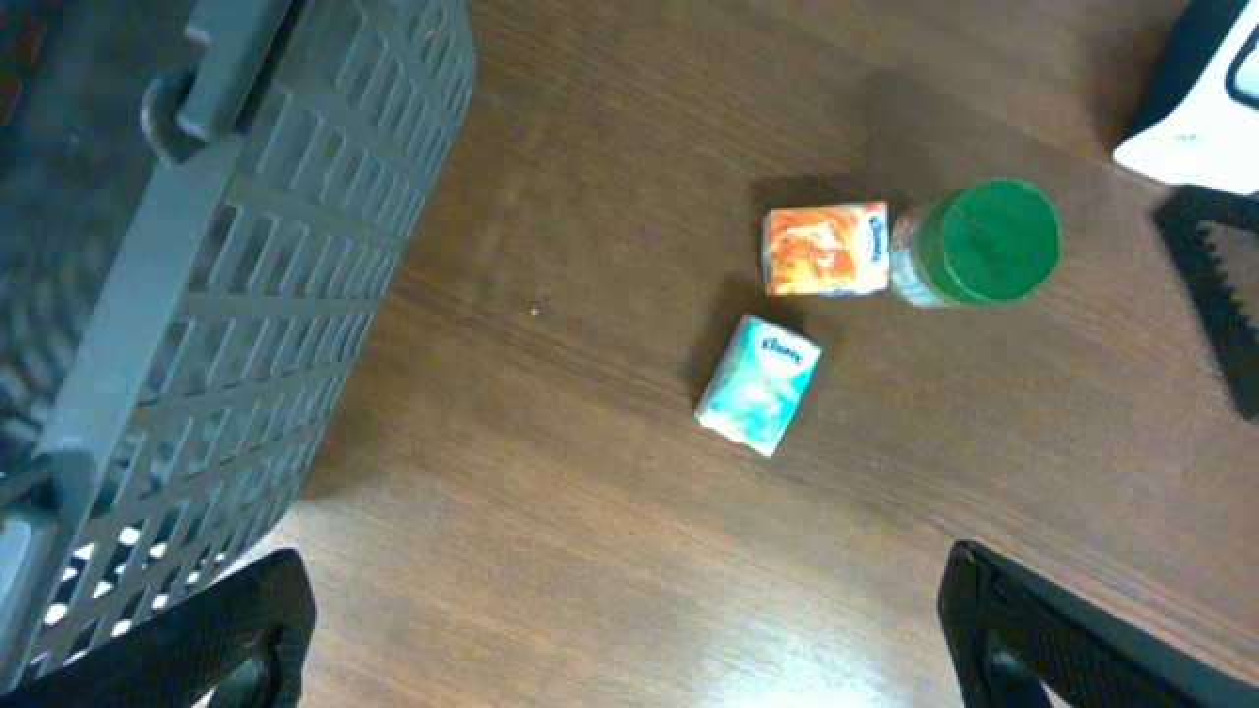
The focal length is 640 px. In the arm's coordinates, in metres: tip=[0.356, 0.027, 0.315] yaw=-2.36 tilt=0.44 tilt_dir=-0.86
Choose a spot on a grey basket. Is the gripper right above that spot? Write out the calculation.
Grey basket: at (172, 431)
Where the gripper would land: (615, 400)
Offset right in the picture ~ -0.147 m
Offset up in the picture ~ 0.007 m (measured in the arm's xy plane; from this camera angle, the point appears below the landing spot)
Picture right, in the arm's axes = (cos(yaw), sin(yaw)) = (cos(-2.36), sin(-2.36)) = (-0.710, -0.704)
Picture up, in the arm's axes = (-sin(yaw), cos(yaw)) = (0.704, -0.710)
Move = offset right * picture right + offset up * picture up = -0.147 * (-0.710, -0.704) + 0.007 * (0.704, -0.710) = (0.109, 0.099) m
Target = tip + move = (0.356, 0.027) + (0.109, 0.099) = (0.465, 0.126) m
Distance to move = sqrt(0.109**2 + 0.099**2) = 0.147 m
Lined up (within 0.02 m)? 0.147 >= 0.02, so no
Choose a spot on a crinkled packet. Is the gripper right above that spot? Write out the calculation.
Crinkled packet: at (762, 376)
Where the gripper would land: (615, 400)
Offset right in the picture ~ 0.089 m
Offset up in the picture ~ 0.017 m
Picture right, in the arm's axes = (cos(yaw), sin(yaw)) = (cos(-2.36), sin(-2.36)) = (-0.710, -0.704)
Picture up, in the arm's axes = (-sin(yaw), cos(yaw)) = (0.704, -0.710)
Move = offset right * picture right + offset up * picture up = 0.089 * (-0.710, -0.704) + 0.017 * (0.704, -0.710) = (-0.051, -0.075) m
Target = tip + move = (0.356, 0.027) + (-0.051, -0.075) = (0.305, -0.048) m
Distance to move = sqrt((-0.051)**2 + (-0.075)**2) = 0.091 m
Lined up (within 0.02 m)? 0.091 >= 0.02, so no
